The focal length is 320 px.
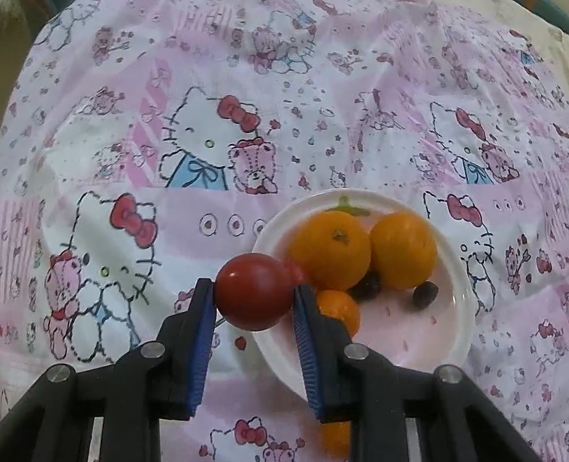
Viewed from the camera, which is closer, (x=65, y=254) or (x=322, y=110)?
(x=65, y=254)

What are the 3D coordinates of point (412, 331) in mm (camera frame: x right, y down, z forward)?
(111, 86, 249)

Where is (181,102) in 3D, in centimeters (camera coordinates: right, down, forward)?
(-10.7, -13.5, 30.4)

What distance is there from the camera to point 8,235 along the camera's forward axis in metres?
0.221

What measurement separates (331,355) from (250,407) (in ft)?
0.498

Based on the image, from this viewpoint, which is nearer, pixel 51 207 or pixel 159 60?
pixel 51 207

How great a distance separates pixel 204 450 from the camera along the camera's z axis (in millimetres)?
175

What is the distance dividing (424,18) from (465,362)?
540mm

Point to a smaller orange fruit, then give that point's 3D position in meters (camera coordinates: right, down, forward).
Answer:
(337, 308), at (0.037, 0.053, 0.211)

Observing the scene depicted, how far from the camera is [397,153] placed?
0.332 m

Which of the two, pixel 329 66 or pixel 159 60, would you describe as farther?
pixel 329 66

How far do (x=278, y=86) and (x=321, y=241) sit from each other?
0.702ft

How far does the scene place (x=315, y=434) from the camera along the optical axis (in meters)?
0.200

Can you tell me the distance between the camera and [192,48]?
32.3 cm

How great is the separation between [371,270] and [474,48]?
22.17 inches

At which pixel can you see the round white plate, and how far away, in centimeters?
[455,293], 25.4 centimeters

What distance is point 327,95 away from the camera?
349 mm

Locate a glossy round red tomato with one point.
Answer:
(254, 291)

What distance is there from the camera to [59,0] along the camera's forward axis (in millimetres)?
238

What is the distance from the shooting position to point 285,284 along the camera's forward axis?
0.115 metres
